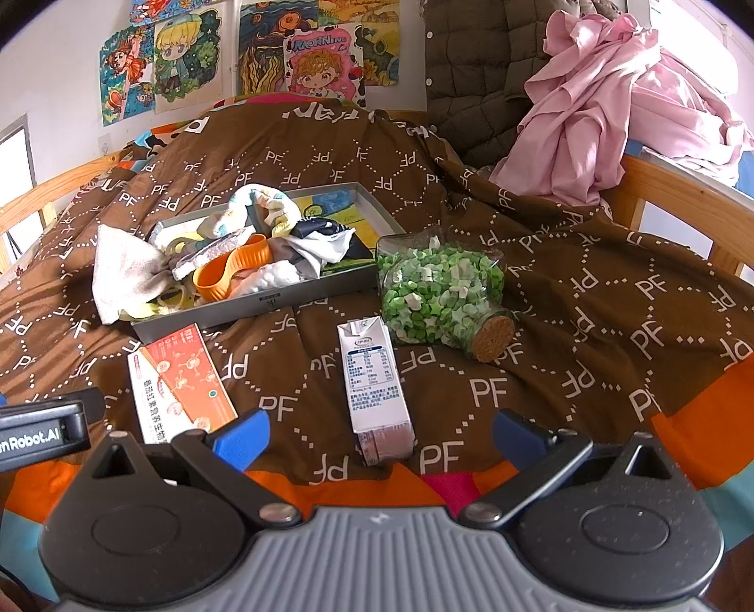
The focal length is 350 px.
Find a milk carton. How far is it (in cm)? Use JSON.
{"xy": [375, 382], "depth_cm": 25.2}
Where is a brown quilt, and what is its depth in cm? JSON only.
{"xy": [542, 292], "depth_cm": 32.8}
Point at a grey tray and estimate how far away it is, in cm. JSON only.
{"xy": [264, 301], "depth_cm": 37.3}
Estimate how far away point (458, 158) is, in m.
0.647
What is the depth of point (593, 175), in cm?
37.8
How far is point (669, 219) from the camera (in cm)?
33.0
